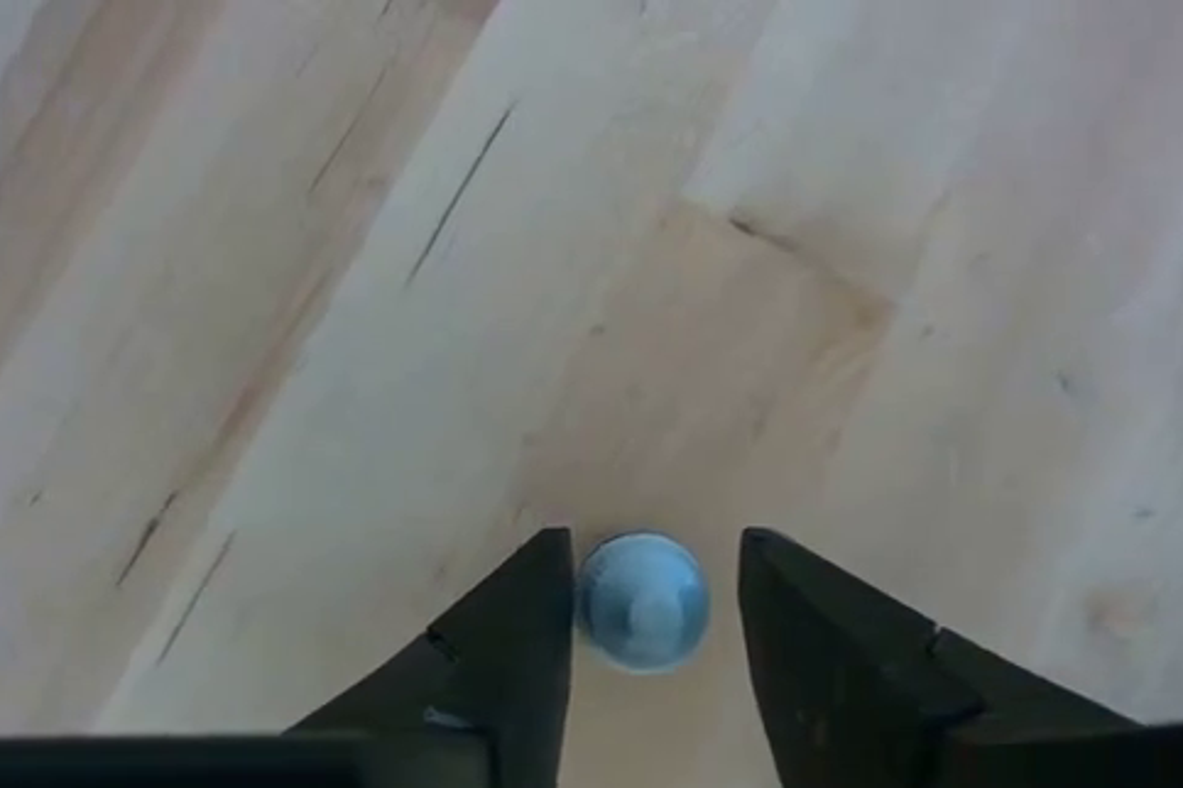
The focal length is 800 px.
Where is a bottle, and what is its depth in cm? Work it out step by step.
Location: (642, 600)
Opposite edges: (640, 534), (647, 671)
Size in pixels = √((647 − 640)² + (671 − 534)²) = 137 px
True size ≈ 2.0 cm
Distance = focal length × true size ÷ size in pixels = 800 × 2.0 ÷ 137 = 11.7 cm
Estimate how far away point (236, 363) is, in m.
0.14
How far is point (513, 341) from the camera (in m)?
0.14
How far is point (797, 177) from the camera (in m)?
0.14
